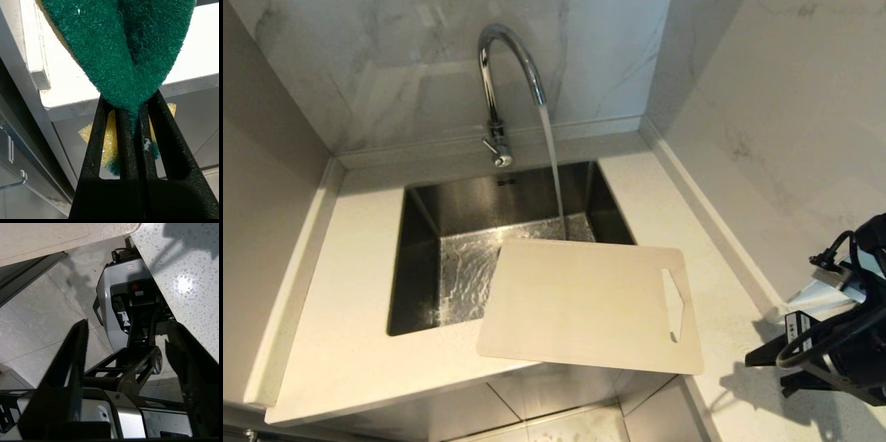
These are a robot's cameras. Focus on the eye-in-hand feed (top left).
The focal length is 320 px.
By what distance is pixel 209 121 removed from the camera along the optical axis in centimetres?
60.2

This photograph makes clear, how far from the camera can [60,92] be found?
34.5 cm

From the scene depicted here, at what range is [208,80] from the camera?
0.386 meters

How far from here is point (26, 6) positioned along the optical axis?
32.5cm

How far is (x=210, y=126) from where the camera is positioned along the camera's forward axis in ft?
2.099

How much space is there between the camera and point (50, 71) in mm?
354

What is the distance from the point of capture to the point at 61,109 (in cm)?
35.0

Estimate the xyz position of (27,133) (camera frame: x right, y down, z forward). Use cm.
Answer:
(-10.8, 3.1, 41.1)

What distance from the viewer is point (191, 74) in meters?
0.371

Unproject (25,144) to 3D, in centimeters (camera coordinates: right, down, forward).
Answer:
(-10.9, 4.6, 40.8)

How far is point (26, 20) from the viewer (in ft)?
1.041

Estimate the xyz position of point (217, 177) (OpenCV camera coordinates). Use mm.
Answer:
(397, 252, 1178)

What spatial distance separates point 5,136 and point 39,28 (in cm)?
12.6
